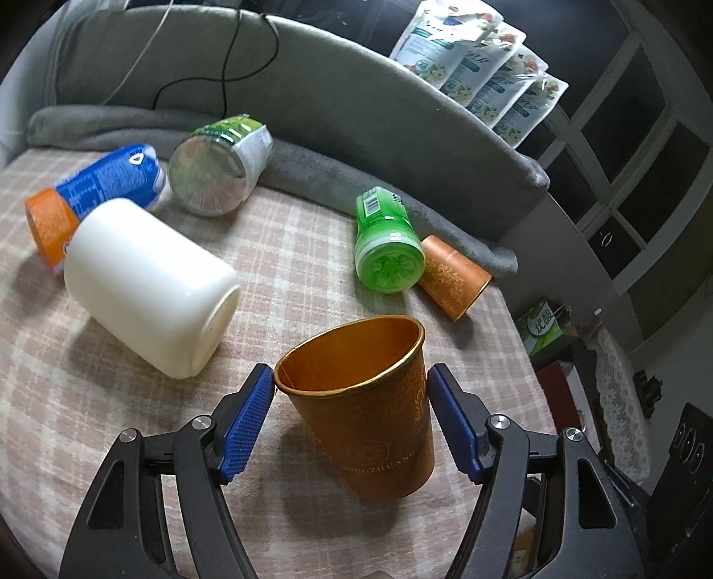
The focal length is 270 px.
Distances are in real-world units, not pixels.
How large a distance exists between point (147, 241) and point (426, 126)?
0.326 m

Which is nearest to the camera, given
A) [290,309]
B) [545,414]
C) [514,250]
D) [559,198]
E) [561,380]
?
[290,309]

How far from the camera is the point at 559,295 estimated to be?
59.3 centimetres

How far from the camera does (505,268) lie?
1.296 ft

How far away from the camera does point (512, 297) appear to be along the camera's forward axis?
0.580m

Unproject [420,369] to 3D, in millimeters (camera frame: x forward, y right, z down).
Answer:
(105, 28, 29)

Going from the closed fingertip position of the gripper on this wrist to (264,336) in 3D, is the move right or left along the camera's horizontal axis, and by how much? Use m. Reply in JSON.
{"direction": "left", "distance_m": 0.061}

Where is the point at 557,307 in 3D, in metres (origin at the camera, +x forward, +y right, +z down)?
(0.631, 0.596, 0.031)

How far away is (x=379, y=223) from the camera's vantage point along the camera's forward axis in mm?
247

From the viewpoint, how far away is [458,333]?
294mm

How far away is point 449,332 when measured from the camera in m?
0.289

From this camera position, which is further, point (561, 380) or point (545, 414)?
point (561, 380)

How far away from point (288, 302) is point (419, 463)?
0.152m

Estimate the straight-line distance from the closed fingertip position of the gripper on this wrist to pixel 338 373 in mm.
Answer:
21

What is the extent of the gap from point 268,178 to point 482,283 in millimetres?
260

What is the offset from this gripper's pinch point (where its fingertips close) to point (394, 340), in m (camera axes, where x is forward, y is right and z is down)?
(0.010, 0.022, -0.012)

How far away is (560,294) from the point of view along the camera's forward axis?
1.935 ft

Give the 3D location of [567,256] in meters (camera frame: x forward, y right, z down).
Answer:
(0.482, 0.495, -0.092)

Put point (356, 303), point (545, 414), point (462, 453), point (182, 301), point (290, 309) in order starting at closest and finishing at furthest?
1. point (462, 453)
2. point (182, 301)
3. point (290, 309)
4. point (356, 303)
5. point (545, 414)

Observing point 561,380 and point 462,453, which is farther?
point 561,380

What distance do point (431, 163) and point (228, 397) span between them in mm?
359

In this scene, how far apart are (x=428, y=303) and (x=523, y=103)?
449mm

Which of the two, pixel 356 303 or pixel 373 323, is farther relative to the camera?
pixel 356 303

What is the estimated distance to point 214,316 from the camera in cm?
11.6

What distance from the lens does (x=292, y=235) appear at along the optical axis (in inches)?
10.42

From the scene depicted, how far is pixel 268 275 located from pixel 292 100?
21.2cm

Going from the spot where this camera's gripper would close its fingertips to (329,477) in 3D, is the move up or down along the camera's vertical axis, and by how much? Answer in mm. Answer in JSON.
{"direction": "down", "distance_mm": 77}
